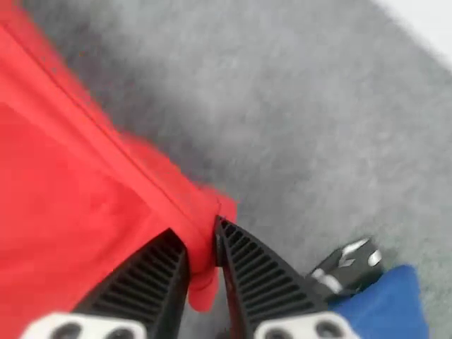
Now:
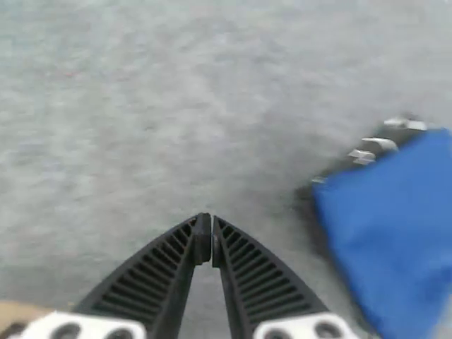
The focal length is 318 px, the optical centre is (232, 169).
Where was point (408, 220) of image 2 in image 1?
out of view
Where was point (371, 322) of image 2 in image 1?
out of view
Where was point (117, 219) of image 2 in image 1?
out of view
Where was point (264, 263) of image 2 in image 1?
on the gripper
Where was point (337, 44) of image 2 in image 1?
[284, 155]
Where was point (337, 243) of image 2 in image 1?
out of view
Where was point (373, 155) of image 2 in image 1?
hidden
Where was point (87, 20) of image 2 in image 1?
out of view
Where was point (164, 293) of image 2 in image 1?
on the gripper
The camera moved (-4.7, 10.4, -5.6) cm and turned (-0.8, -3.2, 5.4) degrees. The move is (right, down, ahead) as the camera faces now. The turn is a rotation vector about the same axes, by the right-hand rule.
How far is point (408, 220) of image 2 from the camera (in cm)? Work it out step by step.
In image 1: out of view, so can't triangulate
Estimated depth ≈ 28.0 cm
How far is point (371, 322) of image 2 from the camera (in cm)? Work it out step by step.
In image 1: out of view, so can't triangulate
Estimated depth ≈ 25.9 cm
